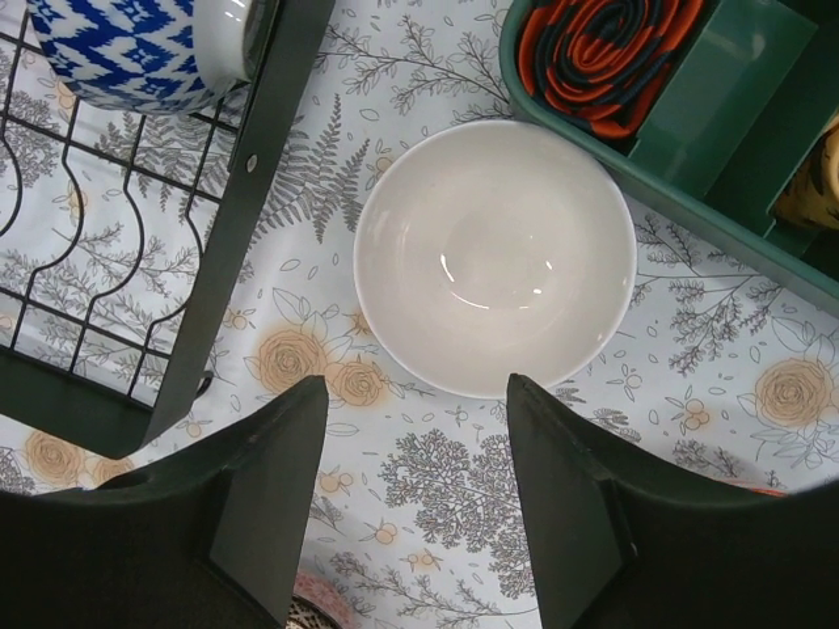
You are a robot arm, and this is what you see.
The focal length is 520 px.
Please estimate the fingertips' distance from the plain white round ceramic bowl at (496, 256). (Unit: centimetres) around 14.0 cm
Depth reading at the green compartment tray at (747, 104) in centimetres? around 24.9 cm
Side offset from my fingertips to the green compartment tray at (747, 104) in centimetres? 16.1 cm to the right
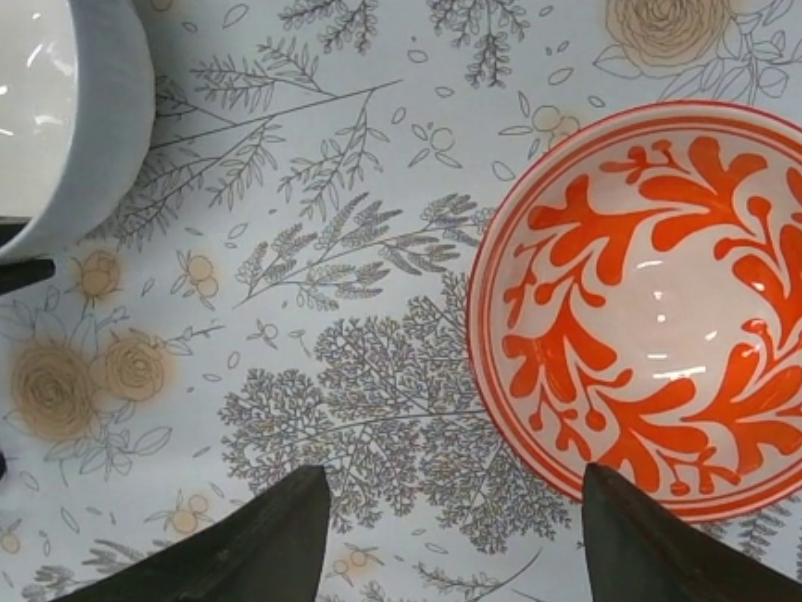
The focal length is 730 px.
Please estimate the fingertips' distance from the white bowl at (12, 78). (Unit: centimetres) around 24.4 cm
